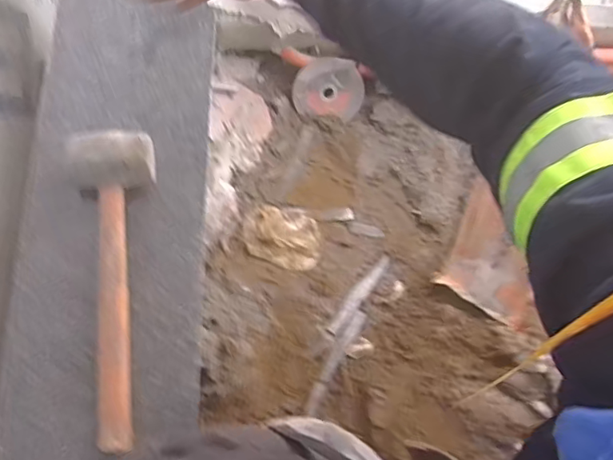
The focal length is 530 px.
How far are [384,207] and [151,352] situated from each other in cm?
41.7

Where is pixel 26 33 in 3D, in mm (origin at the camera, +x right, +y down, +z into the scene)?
(-536, -378, 930)

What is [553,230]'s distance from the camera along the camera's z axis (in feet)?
0.97

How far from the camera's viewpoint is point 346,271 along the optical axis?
80.1 centimetres

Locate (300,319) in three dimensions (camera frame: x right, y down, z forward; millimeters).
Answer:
(-13, 124, 769)

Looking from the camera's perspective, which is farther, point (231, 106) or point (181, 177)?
point (231, 106)

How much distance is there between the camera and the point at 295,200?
2.639ft

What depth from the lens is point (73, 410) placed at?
0.55 m

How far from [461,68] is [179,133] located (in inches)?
14.86

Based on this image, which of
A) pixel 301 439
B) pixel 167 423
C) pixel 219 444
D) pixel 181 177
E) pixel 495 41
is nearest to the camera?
pixel 495 41

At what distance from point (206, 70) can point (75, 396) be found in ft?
1.35

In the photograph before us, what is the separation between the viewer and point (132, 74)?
25.03 inches

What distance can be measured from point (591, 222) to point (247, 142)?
582 millimetres

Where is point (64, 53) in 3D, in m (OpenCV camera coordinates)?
(-0.309, -0.226, 0.630)

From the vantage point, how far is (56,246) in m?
0.57

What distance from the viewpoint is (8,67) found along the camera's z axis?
0.86m

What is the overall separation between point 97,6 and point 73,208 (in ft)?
0.92

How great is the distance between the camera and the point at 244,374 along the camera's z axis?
0.73m

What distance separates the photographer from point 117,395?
534 millimetres

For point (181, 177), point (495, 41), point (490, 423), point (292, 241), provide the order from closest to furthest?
point (495, 41) → point (181, 177) → point (490, 423) → point (292, 241)

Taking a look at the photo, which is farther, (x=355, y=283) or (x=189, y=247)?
(x=355, y=283)

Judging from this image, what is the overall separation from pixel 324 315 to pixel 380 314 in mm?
78

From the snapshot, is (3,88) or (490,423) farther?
(3,88)
